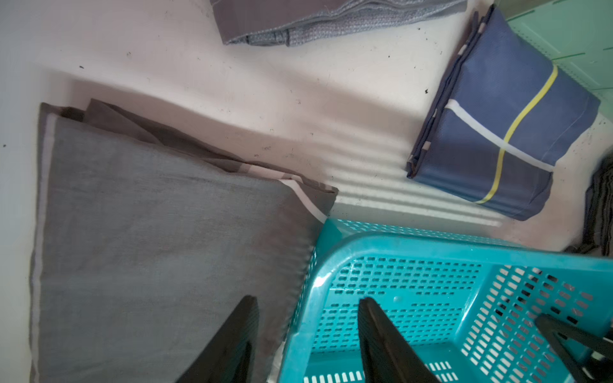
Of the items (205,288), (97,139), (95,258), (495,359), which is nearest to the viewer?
(97,139)

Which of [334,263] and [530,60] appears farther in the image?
[530,60]

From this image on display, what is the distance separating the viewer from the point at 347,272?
0.832 feet

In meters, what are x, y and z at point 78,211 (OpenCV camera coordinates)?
(-0.156, 0.015, 0.146)

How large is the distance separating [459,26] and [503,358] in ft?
1.31

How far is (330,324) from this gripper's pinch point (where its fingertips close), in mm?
212

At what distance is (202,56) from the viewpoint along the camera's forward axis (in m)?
0.16

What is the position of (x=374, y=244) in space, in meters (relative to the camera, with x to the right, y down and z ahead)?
(0.048, 0.037, 0.151)

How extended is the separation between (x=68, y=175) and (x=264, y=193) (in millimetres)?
125

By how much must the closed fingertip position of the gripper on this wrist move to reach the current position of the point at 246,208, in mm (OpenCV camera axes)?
(-48, -36, 76)

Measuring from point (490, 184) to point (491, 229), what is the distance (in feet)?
0.29

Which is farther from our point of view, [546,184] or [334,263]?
[546,184]

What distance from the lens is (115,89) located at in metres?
0.15

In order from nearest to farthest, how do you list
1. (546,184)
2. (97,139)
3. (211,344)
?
(211,344), (97,139), (546,184)

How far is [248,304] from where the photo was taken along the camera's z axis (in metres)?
0.09

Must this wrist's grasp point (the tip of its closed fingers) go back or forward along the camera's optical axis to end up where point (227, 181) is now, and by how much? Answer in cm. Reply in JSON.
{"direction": "forward", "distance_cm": 6.3}

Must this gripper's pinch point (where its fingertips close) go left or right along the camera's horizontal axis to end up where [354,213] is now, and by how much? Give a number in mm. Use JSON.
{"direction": "right", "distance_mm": 52}

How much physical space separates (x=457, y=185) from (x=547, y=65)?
139mm

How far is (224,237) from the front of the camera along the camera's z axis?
17.8cm

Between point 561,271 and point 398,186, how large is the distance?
0.23 metres

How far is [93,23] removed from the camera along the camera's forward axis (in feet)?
0.47

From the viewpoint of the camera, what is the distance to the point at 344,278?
0.26 meters

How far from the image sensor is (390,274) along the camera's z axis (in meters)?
0.27

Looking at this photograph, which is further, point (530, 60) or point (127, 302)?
point (530, 60)

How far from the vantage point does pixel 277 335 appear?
0.734 ft

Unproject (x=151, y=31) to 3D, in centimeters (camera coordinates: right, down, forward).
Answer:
(-10.9, -10.3, 15.0)

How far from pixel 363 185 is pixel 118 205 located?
207 millimetres
